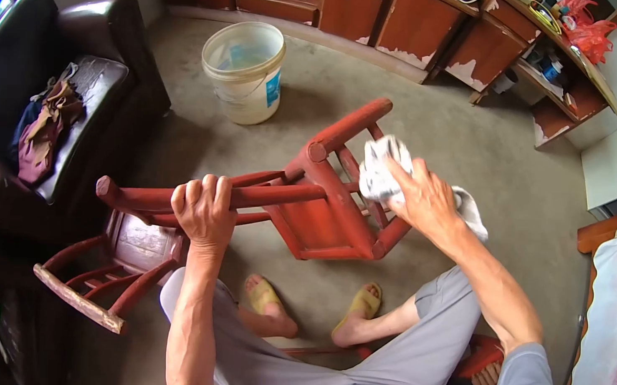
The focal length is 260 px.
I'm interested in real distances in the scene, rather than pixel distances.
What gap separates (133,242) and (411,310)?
82.2cm

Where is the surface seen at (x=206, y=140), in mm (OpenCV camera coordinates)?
(-423, -214, 986)

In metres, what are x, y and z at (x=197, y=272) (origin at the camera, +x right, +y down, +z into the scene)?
(-0.175, 0.120, 0.358)

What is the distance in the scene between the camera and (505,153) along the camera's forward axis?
3.658 ft

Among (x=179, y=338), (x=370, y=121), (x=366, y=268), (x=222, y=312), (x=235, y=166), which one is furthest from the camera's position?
(x=235, y=166)

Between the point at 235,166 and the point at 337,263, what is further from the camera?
the point at 235,166

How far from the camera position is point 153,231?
675 millimetres

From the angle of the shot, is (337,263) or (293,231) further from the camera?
(337,263)

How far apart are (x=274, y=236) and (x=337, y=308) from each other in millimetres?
330

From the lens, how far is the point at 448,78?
1.145 metres

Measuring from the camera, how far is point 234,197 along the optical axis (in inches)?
16.43

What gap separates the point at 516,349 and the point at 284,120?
3.490 feet

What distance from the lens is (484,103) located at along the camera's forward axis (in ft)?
3.981

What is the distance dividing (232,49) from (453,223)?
3.279ft

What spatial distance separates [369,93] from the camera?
3.629 feet

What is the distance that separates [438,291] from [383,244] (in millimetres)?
218

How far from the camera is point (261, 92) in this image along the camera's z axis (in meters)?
0.863

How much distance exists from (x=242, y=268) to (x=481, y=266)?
0.757m

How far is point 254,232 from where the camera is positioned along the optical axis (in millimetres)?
860

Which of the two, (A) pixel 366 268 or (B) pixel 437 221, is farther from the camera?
(A) pixel 366 268

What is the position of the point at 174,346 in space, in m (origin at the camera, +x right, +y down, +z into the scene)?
(-0.207, 0.221, 0.292)

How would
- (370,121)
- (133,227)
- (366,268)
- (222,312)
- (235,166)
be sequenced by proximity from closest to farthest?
(222,312) → (370,121) → (133,227) → (366,268) → (235,166)

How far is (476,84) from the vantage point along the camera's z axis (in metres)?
1.012
